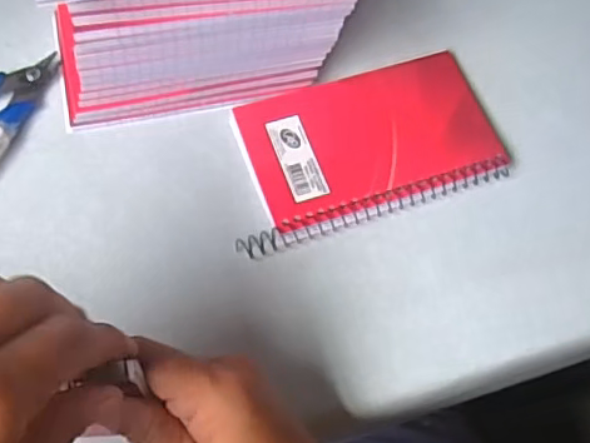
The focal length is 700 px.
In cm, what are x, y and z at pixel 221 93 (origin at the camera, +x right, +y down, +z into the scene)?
(-4.0, -6.9, 37.9)

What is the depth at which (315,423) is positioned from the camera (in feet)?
1.070

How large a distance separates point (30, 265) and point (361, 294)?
0.164m

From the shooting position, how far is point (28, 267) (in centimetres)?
34.3

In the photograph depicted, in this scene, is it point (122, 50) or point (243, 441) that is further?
point (122, 50)

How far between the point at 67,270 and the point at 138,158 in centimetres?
7.3

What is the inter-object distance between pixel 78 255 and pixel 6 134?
77 mm

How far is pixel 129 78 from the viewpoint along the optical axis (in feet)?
1.160

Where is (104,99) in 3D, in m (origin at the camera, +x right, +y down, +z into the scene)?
(-0.098, -0.063, 0.360)

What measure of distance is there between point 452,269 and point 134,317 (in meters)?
0.161

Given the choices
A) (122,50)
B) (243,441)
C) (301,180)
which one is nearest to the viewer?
(243,441)

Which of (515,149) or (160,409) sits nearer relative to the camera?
(160,409)

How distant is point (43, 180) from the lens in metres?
0.364

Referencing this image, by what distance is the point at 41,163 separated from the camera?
36.8cm

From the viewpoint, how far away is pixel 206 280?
0.344 m

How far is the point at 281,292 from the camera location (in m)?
0.344

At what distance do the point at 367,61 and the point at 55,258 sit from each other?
20.1cm

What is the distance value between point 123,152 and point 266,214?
3.41 inches

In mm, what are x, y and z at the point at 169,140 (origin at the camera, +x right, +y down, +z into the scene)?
(-68, -44, 380)

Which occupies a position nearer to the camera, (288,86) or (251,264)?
(251,264)

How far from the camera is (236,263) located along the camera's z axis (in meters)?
0.348

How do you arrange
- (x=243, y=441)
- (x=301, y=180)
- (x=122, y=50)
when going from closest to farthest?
(x=243, y=441) < (x=122, y=50) < (x=301, y=180)

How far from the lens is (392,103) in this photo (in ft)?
1.273
